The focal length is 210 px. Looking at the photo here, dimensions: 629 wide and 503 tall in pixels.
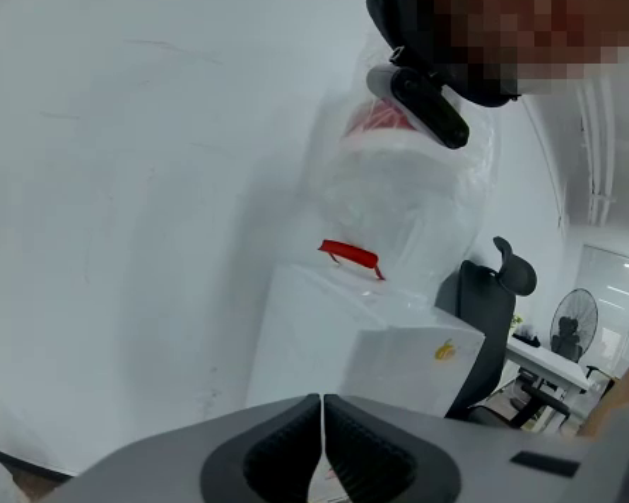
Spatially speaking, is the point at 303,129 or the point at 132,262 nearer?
the point at 132,262

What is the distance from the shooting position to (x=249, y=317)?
0.380 meters

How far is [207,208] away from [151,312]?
0.675 feet

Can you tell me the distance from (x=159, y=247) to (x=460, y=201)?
43.7cm

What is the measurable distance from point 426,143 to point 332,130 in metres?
0.226

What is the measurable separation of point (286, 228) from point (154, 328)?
0.301m

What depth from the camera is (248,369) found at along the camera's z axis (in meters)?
0.388

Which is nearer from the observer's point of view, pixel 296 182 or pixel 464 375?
pixel 464 375

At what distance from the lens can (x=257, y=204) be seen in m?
0.362

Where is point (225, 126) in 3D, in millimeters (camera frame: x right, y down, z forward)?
(-144, -210, 324)

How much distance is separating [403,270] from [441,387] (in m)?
0.174

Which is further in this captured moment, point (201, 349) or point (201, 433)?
point (201, 349)

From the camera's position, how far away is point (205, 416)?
360mm

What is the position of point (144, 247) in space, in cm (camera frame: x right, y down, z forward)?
(-27.5, -1.6, 29.9)

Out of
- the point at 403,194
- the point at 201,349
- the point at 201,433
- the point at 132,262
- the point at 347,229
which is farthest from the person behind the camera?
the point at 201,349

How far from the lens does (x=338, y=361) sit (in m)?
0.168

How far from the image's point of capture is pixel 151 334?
0.310 meters

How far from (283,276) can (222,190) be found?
6.85 inches

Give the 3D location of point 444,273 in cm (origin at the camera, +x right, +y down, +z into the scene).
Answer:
(17.8, 2.5, 26.5)

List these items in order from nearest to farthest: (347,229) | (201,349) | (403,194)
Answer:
(403,194), (347,229), (201,349)

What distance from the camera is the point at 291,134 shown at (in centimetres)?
36.8

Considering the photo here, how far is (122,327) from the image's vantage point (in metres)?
0.289

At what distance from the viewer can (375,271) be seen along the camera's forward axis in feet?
0.888
